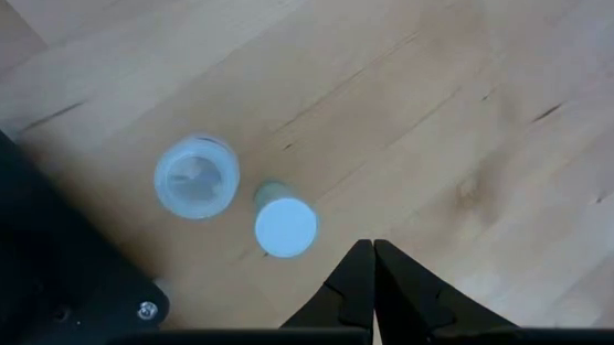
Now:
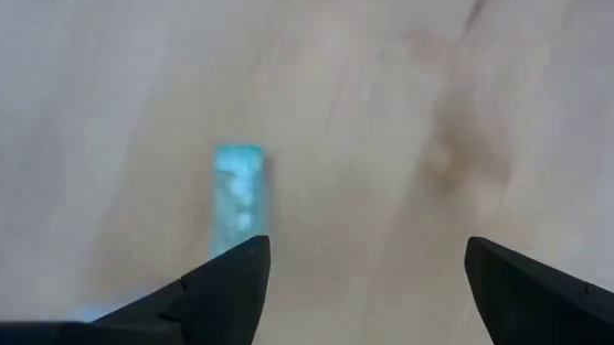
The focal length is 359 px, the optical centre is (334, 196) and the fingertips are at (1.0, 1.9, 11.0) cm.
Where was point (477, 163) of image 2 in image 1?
[483, 203]
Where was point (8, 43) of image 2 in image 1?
out of view
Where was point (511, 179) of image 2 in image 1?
[492, 225]
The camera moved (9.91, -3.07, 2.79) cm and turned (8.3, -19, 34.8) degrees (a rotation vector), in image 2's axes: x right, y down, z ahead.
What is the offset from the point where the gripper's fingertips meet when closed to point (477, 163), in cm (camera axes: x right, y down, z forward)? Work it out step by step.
In image 1: (483, 203)
Lens distortion: small
With the camera's turn undone = (483, 203) rotated by (-8.3, 19, -34.8) degrees = (629, 114)
Disparity in x = 629 - 477 = 152 px
Pixels from centre = 629 - 334 = 295 px
Depth = (focal length · move right - pixels from centre · move ahead) / disparity = (359 · 9.91 - 295 · 2.79) / 152 = (3557.69 - 823.05) / 152 = 2734.64 / 152 = 18.0 cm
Right of the camera = (x - centre x) · depth / focal length = (477 - 334) · 18.0 / 359 = 7.2 cm
Down from the camera = (y - centre y) · depth / focal length = (163 - 196) · 18.0 / 359 = -1.7 cm
From the fingertips = (right, down, depth) - fingertips = (7.2, -1.7, 18.0) - (1.0, 1.9, 11.0) = (6.2, -3.6, 7.0) cm
Would closing now pinch that exact spot? no
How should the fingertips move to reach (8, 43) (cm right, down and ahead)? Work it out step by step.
In image 1: out of view, so can't triangulate
Estimated depth ≈ 18.8 cm
Right of the camera ≈ -17.3 cm
Down from the camera ≈ -8.1 cm
From the fingertips = (right, down, depth) - fingertips = (-17.3, -8.1, 18.8) - (1.0, 1.9, 11.0) = (-18.3, -10.0, 7.8) cm
Would closing now pinch that exact spot? no
